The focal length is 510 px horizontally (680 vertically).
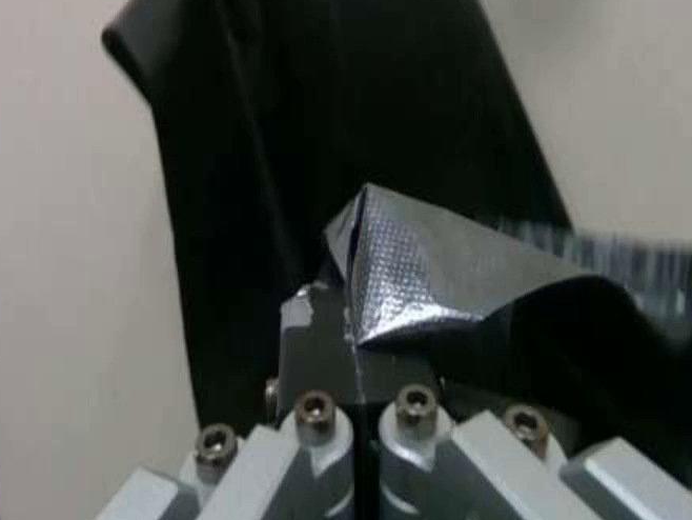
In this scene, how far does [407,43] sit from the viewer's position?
1.192ft

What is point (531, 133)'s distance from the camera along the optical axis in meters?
0.358

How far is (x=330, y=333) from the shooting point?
11.8cm

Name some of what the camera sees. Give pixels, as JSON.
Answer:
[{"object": "bag", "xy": [441, 272]}]

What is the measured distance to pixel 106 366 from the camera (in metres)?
0.572

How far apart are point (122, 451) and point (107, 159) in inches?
9.88

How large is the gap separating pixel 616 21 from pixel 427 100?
13.6 centimetres

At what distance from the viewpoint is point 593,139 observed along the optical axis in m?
0.378

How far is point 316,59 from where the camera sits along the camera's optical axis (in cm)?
38.6

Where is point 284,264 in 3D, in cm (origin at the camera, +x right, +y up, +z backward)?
(-5.1, -0.2, -41.2)

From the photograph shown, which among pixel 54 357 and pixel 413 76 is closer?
pixel 413 76

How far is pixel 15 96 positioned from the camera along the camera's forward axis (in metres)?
0.580

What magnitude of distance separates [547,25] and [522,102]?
0.057 meters

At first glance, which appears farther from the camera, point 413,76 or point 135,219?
point 135,219

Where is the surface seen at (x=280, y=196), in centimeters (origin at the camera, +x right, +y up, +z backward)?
(-5.5, 3.9, -41.4)

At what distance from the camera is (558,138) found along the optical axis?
15.19 inches

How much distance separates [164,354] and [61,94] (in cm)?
25.2
